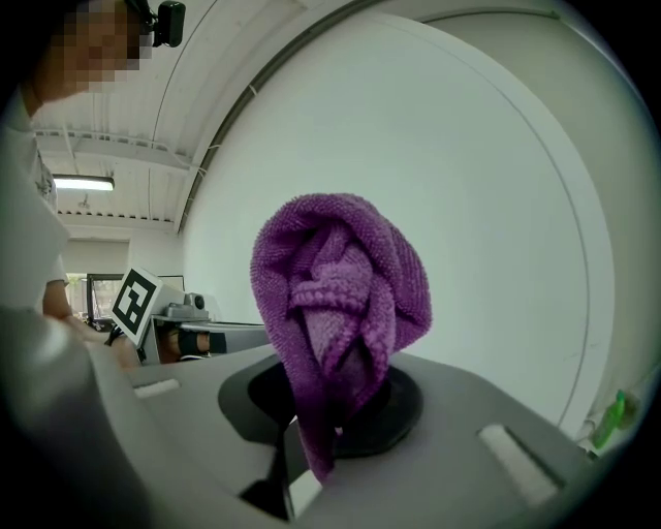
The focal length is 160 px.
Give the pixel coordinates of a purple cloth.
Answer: (340, 299)
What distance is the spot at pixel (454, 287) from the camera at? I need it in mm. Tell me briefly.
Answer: The distance from the camera to the spot at pixel (454, 287) is 223 mm.
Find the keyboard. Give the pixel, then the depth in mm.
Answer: The camera can't see the keyboard from here.
